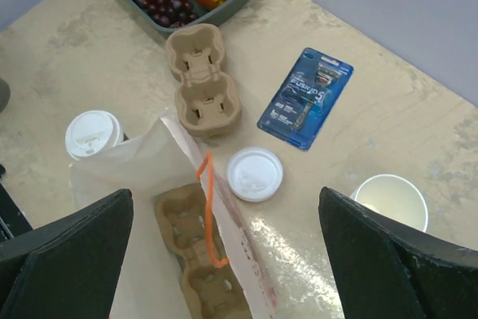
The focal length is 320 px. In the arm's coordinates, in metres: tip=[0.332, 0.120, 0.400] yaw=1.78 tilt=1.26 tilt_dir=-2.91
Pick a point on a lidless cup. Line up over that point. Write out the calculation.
Lidless cup: pixel (390, 201)
Going straight down, the gripper lands at: (248, 258)
Error right in the picture ≈ 0.186 m
Error up in the picture ≈ 0.060 m
Picture right, in the arm's axes = (cos(yaw), sin(yaw)) = (cos(1.78), sin(1.78)) = (-0.208, 0.978)
Picture up, in the arm's axes = (-sin(yaw), cos(yaw)) = (-0.978, -0.208)
Move = error right × picture right + error up × picture up = 0.186 × (-0.208, 0.978) + 0.060 × (-0.978, -0.208) = (-0.097, 0.169) m
Goal = tip + move = (0.332, 0.120) + (-0.097, 0.169) = (0.235, 0.289) m
Length of the move = √((-0.097)² + 0.169²) = 0.195 m
Lined up before the move (within 0.02 m)? 0.195 ≥ 0.02, so no
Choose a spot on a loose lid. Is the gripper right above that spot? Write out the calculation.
Loose lid: pixel (254, 174)
Going straight down, the gripper lands at: (248, 258)
Error right in the picture ≈ 0.015 m
Error up in the picture ≈ 0.134 m
Picture right, in the arm's axes = (cos(yaw), sin(yaw)) = (cos(1.78), sin(1.78)) = (-0.208, 0.978)
Picture up, in the arm's axes = (-sin(yaw), cos(yaw)) = (-0.978, -0.208)
Move = error right × picture right + error up × picture up = 0.015 × (-0.208, 0.978) + 0.134 × (-0.978, -0.208) = (-0.134, -0.013) m
Goal = tip + move = (0.332, 0.120) + (-0.134, -0.013) = (0.198, 0.107) m
Length of the move = √((-0.134)² + (-0.013)²) = 0.135 m
Lined up (within 0.02 m)? 0.135 ≥ 0.02, so no
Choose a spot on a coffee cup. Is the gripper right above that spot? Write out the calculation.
Coffee cup: pixel (94, 134)
Going straight down, the gripper lands at: (248, 258)
Error right in the picture ≈ -0.221 m
Error up in the picture ≈ 0.170 m
Picture right, in the arm's axes = (cos(yaw), sin(yaw)) = (cos(1.78), sin(1.78)) = (-0.208, 0.978)
Picture up, in the arm's axes = (-sin(yaw), cos(yaw)) = (-0.978, -0.208)
Move = error right × picture right + error up × picture up = -0.221 × (-0.208, 0.978) + 0.170 × (-0.978, -0.208) = (-0.120, -0.251) m
Goal = tip + move = (0.332, 0.120) + (-0.120, -0.251) = (0.212, -0.131) m
Length of the move = √((-0.120)² + (-0.251)²) = 0.278 m
Lined up (within 0.02 m)? 0.278 ≥ 0.02, so no
